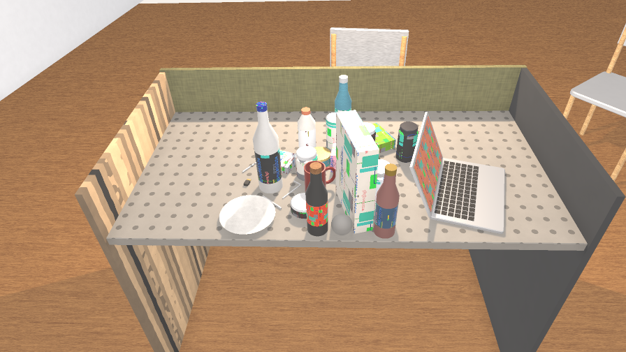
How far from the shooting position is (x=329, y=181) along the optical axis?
1371mm

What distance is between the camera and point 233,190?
1.392 meters

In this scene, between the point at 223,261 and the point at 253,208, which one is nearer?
the point at 253,208

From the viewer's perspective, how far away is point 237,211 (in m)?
1.310

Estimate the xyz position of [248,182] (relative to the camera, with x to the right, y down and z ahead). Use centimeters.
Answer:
(-20.9, 2.2, 140.4)

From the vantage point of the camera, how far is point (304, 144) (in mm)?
1504

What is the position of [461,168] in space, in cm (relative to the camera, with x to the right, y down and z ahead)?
(48.7, -2.4, 142.3)

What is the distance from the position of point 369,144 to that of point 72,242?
1969 mm

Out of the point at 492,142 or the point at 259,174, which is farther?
the point at 492,142

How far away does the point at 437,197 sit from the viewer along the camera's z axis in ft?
4.329

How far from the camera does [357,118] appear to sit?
1167 mm

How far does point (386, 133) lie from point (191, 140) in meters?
0.723

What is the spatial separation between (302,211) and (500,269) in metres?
1.009

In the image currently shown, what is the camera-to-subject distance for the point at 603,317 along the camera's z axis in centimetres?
190.3

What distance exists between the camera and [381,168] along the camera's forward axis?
1221mm

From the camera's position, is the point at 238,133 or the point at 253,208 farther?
the point at 238,133

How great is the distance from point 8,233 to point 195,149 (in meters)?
1.570
